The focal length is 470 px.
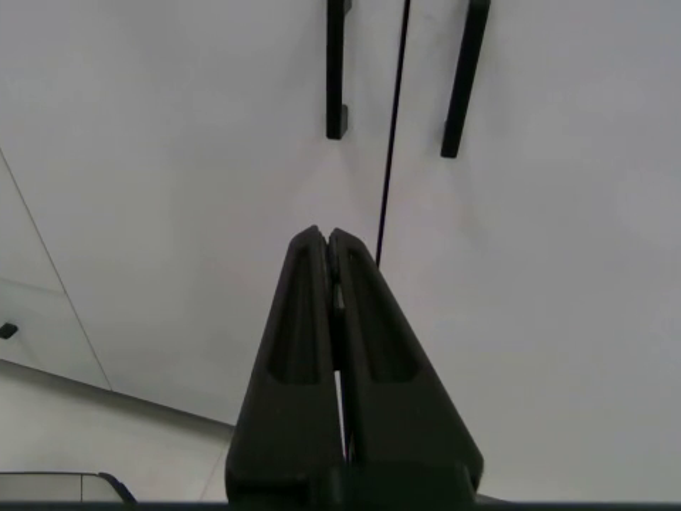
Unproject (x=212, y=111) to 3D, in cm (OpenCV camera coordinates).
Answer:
(-10.1, -11.3, 35.8)

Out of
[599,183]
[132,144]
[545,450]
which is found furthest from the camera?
[545,450]

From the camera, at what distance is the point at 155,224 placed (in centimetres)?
44.9

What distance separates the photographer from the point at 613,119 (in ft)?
0.97

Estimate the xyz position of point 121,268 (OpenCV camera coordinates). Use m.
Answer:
(-0.248, 0.016, 0.506)

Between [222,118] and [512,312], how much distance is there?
285 millimetres

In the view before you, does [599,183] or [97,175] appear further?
[97,175]

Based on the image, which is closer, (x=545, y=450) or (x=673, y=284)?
(x=673, y=284)

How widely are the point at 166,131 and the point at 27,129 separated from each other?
156 millimetres

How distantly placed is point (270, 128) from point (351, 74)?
76mm

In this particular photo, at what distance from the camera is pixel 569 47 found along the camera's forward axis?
0.28m

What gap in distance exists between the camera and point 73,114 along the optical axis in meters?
0.39

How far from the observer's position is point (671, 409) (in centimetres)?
42.3

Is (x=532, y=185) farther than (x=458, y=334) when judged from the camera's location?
No

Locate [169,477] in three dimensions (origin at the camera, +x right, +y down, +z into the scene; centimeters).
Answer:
(-26.3, 34.2, 69.2)

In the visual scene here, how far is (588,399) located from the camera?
0.44 meters

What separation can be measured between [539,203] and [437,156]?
0.255 feet

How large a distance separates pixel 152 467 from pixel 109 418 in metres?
0.13

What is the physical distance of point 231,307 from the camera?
49.6cm

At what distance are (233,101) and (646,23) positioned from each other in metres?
0.26

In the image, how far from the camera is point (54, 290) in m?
0.57

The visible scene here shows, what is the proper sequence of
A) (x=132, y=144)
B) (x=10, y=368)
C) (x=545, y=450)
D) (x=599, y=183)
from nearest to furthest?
1. (x=599, y=183)
2. (x=132, y=144)
3. (x=545, y=450)
4. (x=10, y=368)

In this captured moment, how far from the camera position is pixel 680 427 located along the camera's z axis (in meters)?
0.43
